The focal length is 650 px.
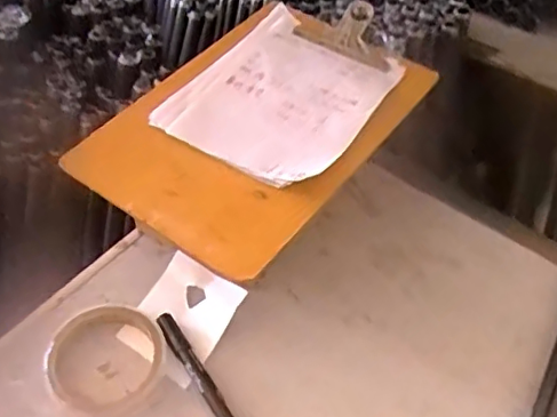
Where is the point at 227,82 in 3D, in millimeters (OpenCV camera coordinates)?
(-45, -110, 566)

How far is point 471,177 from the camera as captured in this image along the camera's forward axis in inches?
42.49

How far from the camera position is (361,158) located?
52.3 cm

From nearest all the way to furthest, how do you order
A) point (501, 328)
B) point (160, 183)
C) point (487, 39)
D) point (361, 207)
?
1. point (160, 183)
2. point (501, 328)
3. point (361, 207)
4. point (487, 39)

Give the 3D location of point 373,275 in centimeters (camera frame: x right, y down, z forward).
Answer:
(8.4, 6.0, 57.7)

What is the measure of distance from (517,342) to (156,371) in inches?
11.54

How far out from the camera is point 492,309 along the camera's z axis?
554 millimetres

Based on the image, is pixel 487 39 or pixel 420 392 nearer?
pixel 420 392

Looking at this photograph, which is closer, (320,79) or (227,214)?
(227,214)

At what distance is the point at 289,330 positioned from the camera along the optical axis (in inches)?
21.35

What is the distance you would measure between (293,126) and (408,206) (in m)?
0.160

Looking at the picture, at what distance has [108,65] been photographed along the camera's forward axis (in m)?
0.856

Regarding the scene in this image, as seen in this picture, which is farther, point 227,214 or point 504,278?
point 504,278

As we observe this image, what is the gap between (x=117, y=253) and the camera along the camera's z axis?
23.20 inches

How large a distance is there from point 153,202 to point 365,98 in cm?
20.7

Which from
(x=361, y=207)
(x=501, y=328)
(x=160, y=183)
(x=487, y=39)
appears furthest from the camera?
(x=487, y=39)

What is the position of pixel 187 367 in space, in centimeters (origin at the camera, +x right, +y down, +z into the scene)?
(-7.2, 12.5, 50.7)

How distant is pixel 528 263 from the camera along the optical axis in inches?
22.60

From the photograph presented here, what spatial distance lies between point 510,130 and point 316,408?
0.902m

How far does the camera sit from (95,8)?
0.916m

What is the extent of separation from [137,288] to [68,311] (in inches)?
2.38

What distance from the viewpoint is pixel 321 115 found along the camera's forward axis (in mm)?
541

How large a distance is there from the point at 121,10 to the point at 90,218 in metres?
0.313
